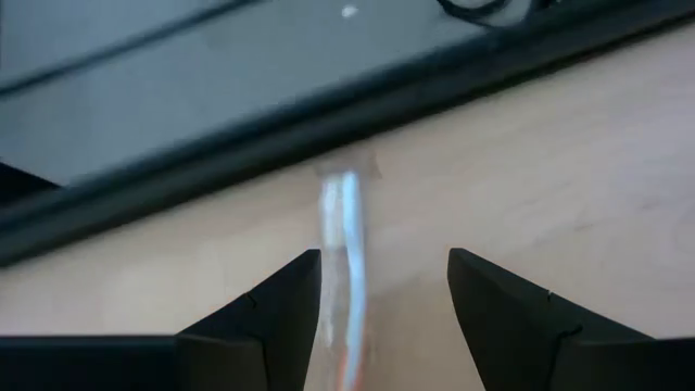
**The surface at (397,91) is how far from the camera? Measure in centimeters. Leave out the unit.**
14.2

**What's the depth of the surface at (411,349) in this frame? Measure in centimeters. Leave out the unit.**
12.3

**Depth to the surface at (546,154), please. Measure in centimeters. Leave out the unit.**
13.8

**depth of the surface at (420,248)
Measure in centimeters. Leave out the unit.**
13.3

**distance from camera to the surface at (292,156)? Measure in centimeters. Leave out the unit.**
14.7

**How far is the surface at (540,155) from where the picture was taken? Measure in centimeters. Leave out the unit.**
13.8

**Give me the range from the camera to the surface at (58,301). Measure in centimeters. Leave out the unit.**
14.5

